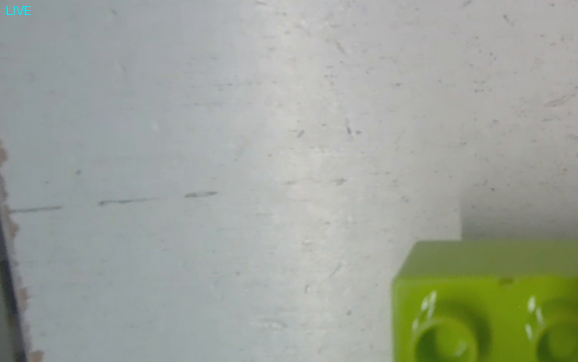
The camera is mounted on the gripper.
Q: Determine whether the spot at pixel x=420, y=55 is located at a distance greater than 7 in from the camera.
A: no
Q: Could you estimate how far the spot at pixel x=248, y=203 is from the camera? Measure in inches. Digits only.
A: 4.6
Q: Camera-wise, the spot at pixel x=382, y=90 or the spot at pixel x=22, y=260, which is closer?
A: spot at pixel x=382, y=90
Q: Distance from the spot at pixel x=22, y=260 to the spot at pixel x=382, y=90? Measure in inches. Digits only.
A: 3.4
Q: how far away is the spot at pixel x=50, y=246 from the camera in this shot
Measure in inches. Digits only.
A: 5.2
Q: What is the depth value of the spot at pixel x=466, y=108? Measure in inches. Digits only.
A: 3.8
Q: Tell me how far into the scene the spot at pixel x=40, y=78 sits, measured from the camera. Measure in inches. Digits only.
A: 4.9
